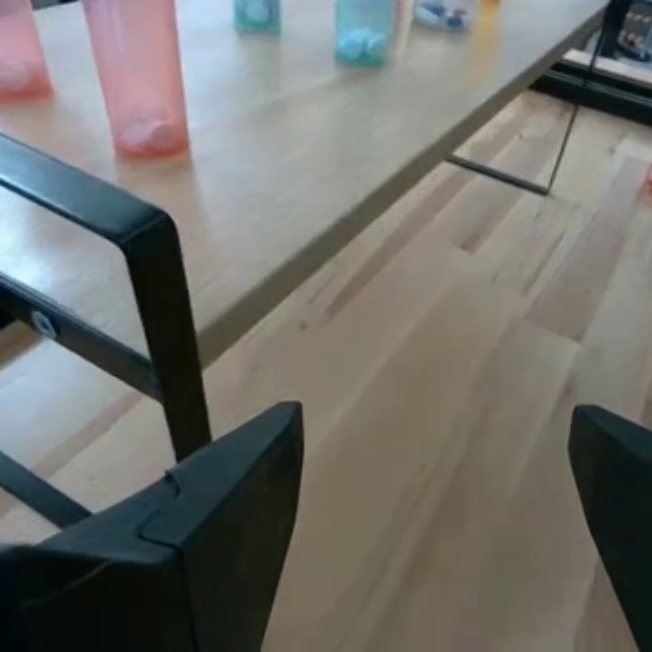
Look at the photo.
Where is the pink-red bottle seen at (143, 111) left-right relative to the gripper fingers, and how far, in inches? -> left 3.4 inches
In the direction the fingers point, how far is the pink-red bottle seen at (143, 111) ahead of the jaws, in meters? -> roughly 0.089 meters
